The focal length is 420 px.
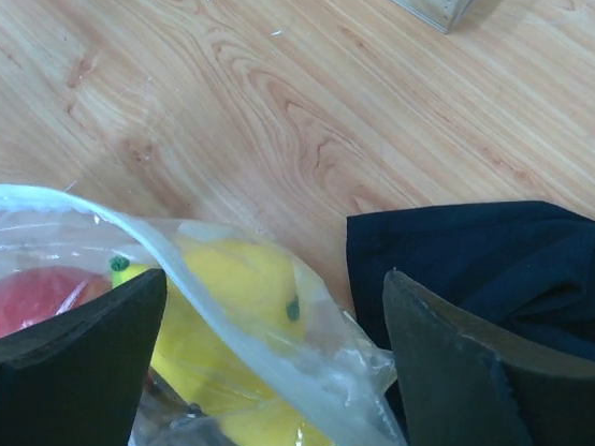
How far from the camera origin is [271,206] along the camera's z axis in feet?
0.969

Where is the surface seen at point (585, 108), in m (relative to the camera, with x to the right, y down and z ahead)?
(0.191, -0.076, 0.277)

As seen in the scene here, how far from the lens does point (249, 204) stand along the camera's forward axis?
0.298 m

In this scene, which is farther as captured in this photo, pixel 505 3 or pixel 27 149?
pixel 27 149

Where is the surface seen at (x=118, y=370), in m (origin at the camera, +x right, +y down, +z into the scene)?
(-0.048, 0.039, 0.109)

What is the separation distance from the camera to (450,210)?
27.2 cm

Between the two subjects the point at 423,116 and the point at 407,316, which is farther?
the point at 423,116

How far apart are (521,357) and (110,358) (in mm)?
93

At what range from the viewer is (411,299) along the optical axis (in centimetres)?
11.9

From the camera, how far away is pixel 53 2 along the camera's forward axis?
344 mm

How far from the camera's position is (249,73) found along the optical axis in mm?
312

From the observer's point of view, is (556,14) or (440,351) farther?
(556,14)

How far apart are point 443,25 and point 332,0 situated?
0.083 metres

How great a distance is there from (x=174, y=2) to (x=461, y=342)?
1.118ft

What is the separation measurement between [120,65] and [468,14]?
10.39 inches

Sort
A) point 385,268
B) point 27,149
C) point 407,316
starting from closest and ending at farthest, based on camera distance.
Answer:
point 407,316
point 385,268
point 27,149

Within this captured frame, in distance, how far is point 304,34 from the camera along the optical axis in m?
0.310

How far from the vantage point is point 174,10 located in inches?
12.89

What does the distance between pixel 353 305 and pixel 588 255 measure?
0.438 feet

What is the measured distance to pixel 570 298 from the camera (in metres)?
0.220

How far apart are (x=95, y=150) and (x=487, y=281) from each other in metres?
0.290

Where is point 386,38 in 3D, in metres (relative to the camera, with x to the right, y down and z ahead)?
(0.064, -0.134, 0.302)

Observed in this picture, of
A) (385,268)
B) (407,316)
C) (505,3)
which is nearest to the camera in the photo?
(407,316)
